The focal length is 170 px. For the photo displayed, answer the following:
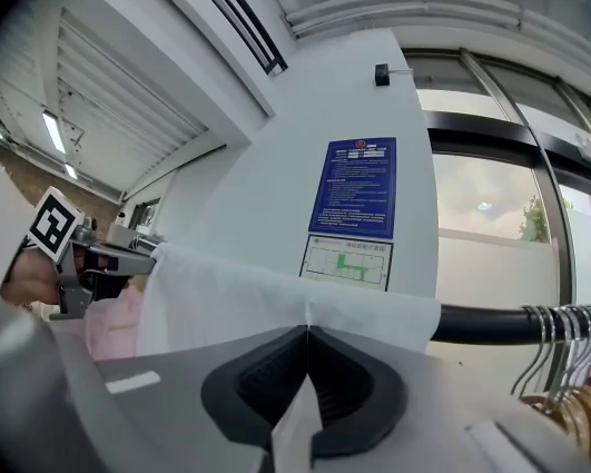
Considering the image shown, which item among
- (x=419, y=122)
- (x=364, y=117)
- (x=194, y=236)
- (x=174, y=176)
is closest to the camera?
(x=419, y=122)

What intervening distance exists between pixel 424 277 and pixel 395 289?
9.4 cm

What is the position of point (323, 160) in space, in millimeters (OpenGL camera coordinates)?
(118, 337, -708)

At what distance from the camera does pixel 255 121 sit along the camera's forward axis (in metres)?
1.091

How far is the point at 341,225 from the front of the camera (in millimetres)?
568

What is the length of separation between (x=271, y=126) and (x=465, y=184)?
128.4cm

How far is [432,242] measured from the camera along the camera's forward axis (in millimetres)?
413

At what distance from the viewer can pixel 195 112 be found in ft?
2.947

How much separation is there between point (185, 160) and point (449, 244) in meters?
2.291

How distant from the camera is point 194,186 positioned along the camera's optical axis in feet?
4.336

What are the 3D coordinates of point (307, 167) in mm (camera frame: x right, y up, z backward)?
(52, 315, -740)

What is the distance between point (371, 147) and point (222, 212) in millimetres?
847

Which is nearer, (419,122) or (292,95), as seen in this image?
(419,122)

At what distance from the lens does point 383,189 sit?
1.754ft

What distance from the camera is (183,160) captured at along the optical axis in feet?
5.254

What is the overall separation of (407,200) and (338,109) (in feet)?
2.219

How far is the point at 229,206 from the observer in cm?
94.3

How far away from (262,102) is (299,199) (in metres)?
0.907

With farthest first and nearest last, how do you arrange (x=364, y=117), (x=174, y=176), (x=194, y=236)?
(x=174, y=176) > (x=194, y=236) > (x=364, y=117)

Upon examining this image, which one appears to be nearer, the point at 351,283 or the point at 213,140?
the point at 351,283

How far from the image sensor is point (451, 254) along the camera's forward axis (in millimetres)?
614

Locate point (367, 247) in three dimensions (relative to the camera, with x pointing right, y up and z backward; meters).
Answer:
(0.229, -0.034, -0.502)

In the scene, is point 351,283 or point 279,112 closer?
point 351,283
